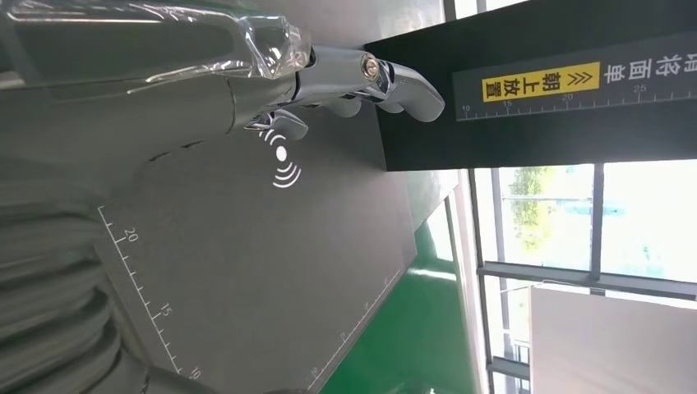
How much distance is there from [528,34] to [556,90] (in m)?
0.056

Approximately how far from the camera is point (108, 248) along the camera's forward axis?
175 mm

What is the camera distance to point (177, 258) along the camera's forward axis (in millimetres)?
209

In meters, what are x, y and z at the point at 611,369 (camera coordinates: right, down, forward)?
(2.316, 1.502, 3.097)

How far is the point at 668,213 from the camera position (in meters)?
2.624

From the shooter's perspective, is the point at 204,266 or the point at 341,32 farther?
the point at 341,32

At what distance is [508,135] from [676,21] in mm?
142

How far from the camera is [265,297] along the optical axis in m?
0.276

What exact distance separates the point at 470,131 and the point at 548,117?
0.240 ft

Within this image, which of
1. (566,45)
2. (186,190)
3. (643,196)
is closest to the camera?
(186,190)

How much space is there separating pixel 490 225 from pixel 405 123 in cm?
344.8

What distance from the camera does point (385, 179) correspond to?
458 millimetres

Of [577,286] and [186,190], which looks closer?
[186,190]

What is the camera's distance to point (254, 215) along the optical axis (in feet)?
0.872

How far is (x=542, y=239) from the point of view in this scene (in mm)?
3264

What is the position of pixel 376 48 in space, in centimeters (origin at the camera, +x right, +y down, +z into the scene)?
(3.0, -17.0, 39.3)

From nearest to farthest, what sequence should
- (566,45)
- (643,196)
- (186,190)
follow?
(186,190) → (566,45) → (643,196)

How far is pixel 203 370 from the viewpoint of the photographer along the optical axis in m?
0.225

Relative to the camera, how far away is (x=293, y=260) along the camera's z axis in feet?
1.004

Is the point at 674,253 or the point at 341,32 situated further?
the point at 674,253

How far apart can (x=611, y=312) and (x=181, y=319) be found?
3691 mm

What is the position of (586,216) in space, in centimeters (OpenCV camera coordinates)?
(200.9, 13.5, 297.4)

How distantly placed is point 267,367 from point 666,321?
3.671 meters
